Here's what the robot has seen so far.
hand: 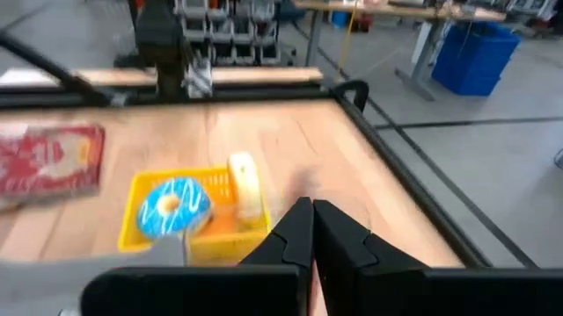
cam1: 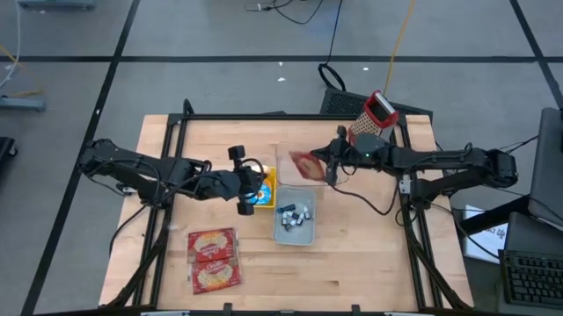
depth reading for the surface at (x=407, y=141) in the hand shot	7 feet
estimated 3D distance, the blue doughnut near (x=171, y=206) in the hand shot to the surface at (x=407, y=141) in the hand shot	7 feet
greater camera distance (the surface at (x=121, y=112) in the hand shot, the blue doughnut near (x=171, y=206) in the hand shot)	The surface at (x=121, y=112) in the hand shot
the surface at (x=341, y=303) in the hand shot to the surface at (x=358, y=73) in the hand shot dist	10 feet
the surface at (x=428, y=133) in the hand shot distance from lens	7 feet
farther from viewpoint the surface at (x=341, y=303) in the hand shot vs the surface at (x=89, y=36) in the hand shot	The surface at (x=89, y=36) in the hand shot
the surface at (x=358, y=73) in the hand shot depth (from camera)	10 feet
